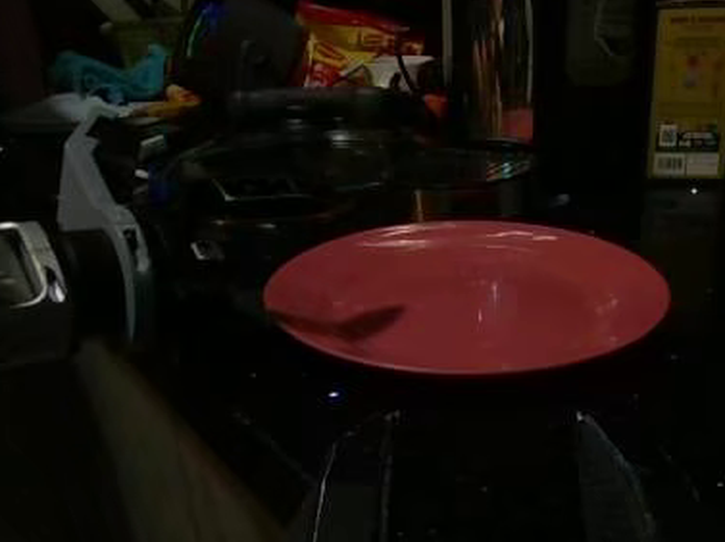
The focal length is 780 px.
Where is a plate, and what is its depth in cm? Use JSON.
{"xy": [462, 296], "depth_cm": 44.7}
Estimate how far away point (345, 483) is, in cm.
8.7
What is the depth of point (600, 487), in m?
0.096
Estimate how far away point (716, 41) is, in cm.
61.4
